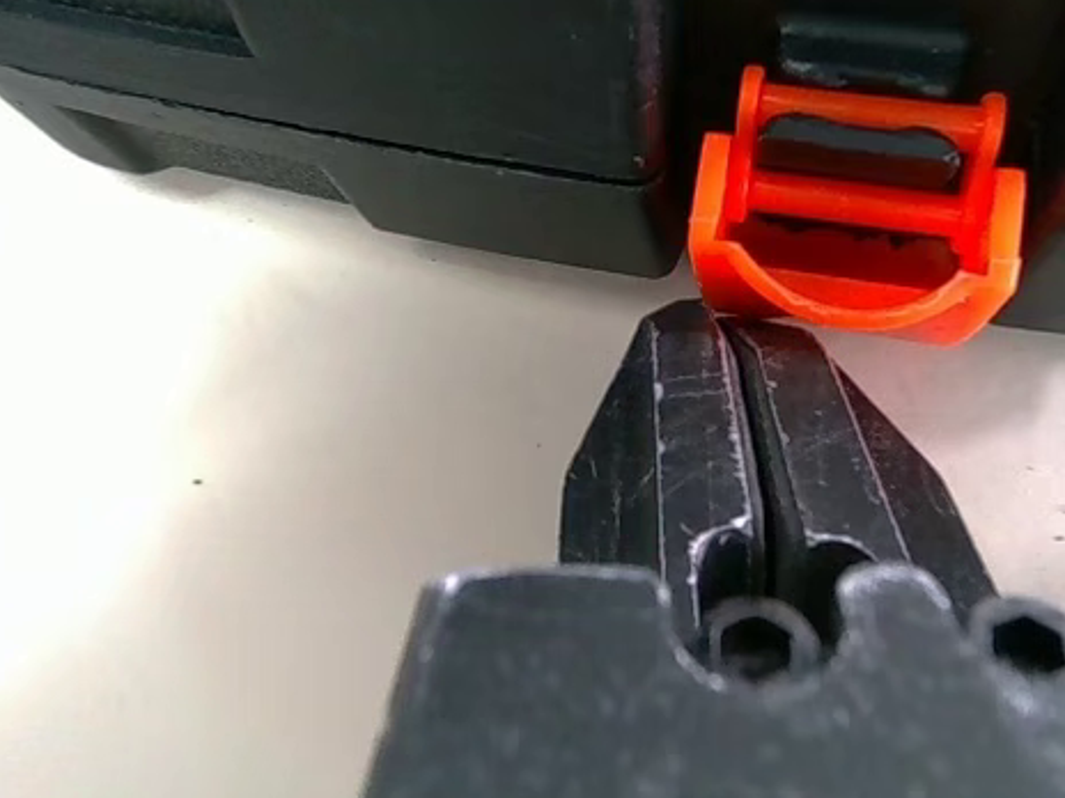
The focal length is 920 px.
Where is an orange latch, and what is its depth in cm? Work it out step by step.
Location: (836, 251)
Endpoints: (699, 188), (1023, 225)
Apparent size = sqrt((1023 - 699)^2 + (225 - 188)^2) = 326 px
Real size ≈ 2.8 cm
Depth = focal length * real size / apparent size = 920 * 2.8 / 326 = 7.9 cm
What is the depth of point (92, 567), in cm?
10.7
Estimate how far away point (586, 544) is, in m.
0.06
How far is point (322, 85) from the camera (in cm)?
8.5
